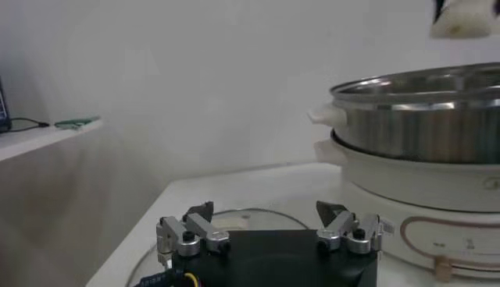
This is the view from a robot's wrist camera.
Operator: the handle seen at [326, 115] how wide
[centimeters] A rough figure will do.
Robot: I'd put it at 5 centimeters.
